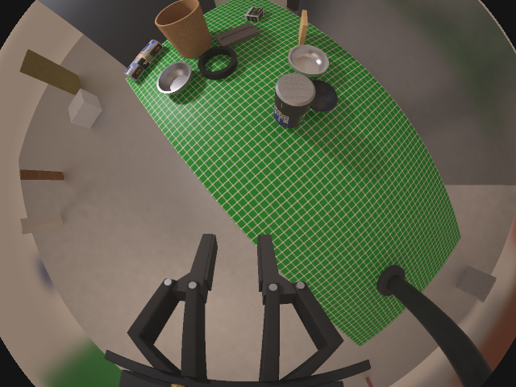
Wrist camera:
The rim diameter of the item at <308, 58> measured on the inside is 0.089 m.
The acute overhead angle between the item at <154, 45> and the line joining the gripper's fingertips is 55 deg.
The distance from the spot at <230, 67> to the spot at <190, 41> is 0.129 m.
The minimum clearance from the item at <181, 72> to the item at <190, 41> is 0.036 m.
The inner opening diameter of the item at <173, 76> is 0.087 m.
